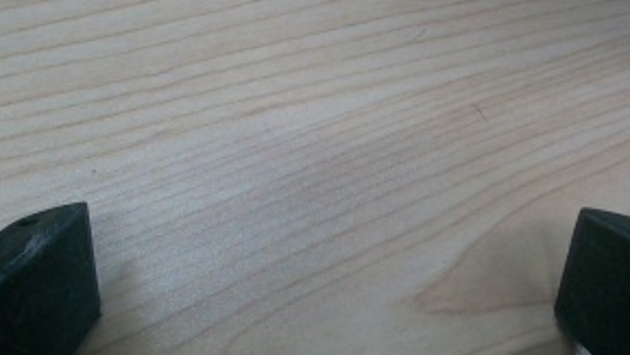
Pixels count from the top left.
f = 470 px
Looking at this photo, what's the depth of the spot at pixel column 319, row 305? Report lengths in meters.
I'd say 0.095 m.
If I'm looking through this camera, how far away is the spot at pixel column 585, row 170? Report lengths in meters.
Around 0.115 m.
Please give distance of the spot at pixel column 450, row 144 from the spot at pixel column 64, row 105. Report lengths in meters.
roughly 0.095 m
